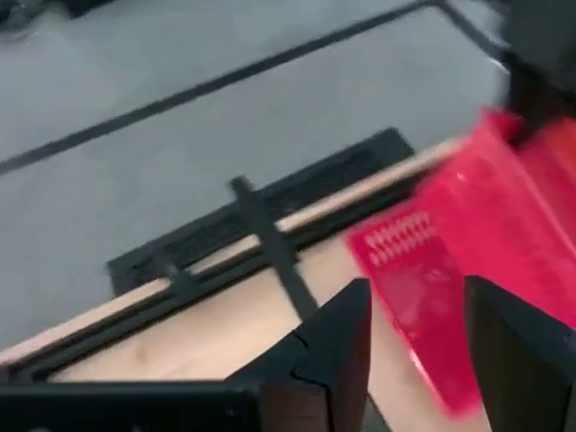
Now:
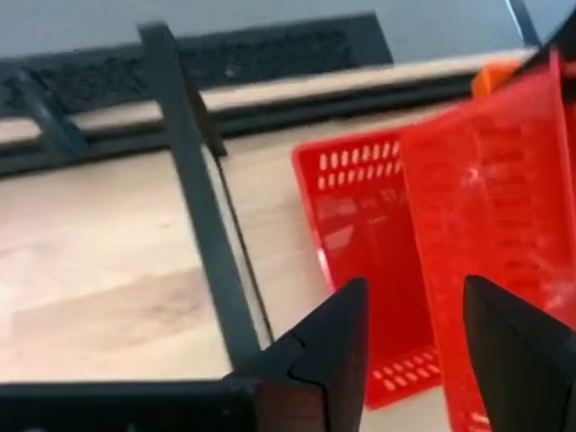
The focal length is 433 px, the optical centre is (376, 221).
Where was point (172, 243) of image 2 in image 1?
hidden
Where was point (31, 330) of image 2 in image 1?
out of view
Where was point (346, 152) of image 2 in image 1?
[386, 229]
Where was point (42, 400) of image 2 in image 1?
on the gripper
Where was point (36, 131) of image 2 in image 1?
[169, 283]
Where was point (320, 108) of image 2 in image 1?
[365, 206]
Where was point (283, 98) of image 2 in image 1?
[335, 207]
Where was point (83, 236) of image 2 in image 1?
[212, 352]
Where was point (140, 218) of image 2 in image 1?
[250, 327]
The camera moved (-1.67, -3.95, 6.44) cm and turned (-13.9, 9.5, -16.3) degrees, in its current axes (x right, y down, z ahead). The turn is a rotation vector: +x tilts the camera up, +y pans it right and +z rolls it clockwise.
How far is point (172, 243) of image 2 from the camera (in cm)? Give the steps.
Match in image 1: hidden, so can't triangulate
Depth by eye ≈ 32.0 cm
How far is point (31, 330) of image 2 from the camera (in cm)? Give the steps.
Match in image 1: out of view, so can't triangulate
Depth by eye ≈ 28.6 cm
